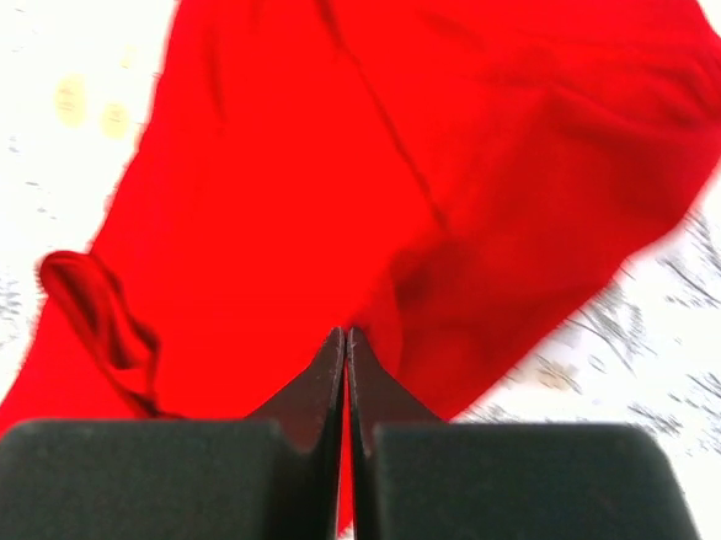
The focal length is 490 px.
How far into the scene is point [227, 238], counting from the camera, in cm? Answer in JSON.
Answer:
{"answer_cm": 23.0}
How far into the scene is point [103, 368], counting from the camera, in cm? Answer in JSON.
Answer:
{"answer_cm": 24.7}
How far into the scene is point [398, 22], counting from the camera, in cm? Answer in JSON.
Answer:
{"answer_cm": 19.3}
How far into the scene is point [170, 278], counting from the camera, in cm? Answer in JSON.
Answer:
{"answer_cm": 24.6}
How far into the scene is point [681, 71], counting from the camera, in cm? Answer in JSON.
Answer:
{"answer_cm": 15.7}
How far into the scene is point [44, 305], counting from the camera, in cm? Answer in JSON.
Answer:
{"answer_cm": 28.3}
